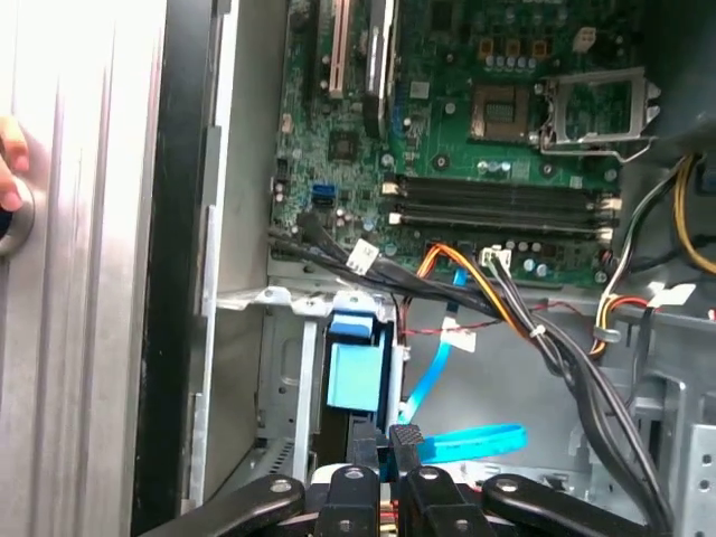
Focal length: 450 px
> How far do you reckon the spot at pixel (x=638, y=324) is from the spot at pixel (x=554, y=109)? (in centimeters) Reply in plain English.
The Euclidean distance from the spot at pixel (x=638, y=324) to the spot at pixel (x=554, y=109) measures 15.4 cm.
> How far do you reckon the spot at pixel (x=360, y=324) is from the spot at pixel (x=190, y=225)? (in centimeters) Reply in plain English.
The Euclidean distance from the spot at pixel (x=360, y=324) to the spot at pixel (x=190, y=225) measures 7.7 cm.
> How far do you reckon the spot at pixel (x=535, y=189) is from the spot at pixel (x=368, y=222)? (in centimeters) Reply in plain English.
The Euclidean distance from the spot at pixel (x=535, y=189) to the spot at pixel (x=368, y=222) measures 11.8 cm.
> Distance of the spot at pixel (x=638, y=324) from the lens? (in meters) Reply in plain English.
In camera coordinates, the spot at pixel (x=638, y=324) has a depth of 0.268 m.
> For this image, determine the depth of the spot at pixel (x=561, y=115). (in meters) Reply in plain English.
The range from the camera to the spot at pixel (x=561, y=115) is 0.305 m.
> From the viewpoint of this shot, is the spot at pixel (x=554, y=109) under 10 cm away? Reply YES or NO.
NO
